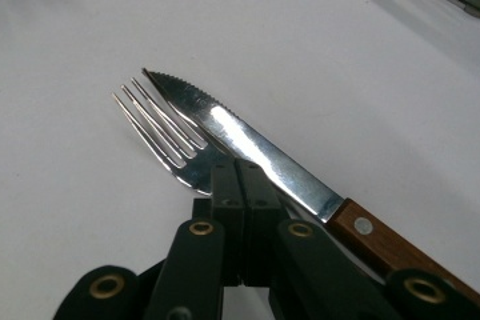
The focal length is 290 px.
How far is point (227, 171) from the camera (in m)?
0.091
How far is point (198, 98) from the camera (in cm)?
13.4
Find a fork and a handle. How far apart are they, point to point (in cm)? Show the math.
Fork: at (188, 160), depth ≈ 11.2 cm
Handle: at (383, 250), depth ≈ 9.2 cm
Difference across the image ≈ 6.9 cm
Depth difference = 11.2 − 9.2 = 2.0 cm
Distance = √(difference across the image² + depth difference²) = √(6.9² + 2.0²) = 7.2 cm
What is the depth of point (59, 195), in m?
0.122
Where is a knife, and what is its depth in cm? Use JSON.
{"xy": [367, 236], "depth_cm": 9.5}
